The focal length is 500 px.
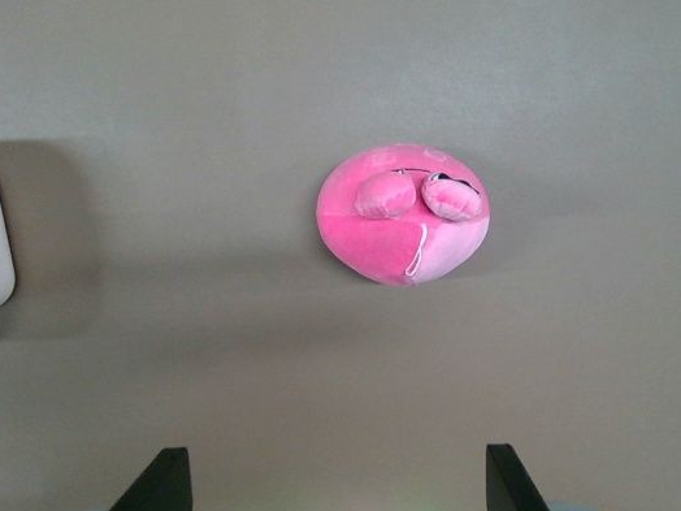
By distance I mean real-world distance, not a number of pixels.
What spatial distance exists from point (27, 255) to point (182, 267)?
0.203 m

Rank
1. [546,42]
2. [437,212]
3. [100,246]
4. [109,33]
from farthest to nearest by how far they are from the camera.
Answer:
[100,246] > [109,33] > [546,42] > [437,212]

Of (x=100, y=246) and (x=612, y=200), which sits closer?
(x=612, y=200)

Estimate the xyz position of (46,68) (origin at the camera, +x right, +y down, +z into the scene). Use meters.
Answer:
(-0.352, -0.224, 0.629)

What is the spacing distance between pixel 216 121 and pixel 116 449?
477mm

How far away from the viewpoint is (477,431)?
0.672m

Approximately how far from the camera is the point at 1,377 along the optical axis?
71.0 cm

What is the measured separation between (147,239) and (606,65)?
0.601 m

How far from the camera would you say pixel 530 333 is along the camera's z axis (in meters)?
0.642

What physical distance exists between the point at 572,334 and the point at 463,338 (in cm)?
14.3

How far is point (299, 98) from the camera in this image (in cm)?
61.3

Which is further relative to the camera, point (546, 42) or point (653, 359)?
point (653, 359)

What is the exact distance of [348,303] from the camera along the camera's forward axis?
0.654 meters

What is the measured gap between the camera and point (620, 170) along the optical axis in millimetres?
597

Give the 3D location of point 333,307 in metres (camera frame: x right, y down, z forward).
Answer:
(-0.009, 0.068, 0.656)

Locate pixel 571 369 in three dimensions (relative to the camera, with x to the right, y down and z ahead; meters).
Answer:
(0.307, 0.153, 0.646)

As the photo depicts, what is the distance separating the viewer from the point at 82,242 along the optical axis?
0.666 meters

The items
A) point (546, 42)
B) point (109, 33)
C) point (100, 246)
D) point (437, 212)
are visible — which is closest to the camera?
point (437, 212)

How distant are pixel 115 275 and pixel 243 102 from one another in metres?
0.280

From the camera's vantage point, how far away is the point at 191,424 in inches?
27.65

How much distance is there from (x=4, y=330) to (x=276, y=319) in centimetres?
36.9

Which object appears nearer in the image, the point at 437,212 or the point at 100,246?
the point at 437,212

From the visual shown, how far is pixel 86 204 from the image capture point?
656mm
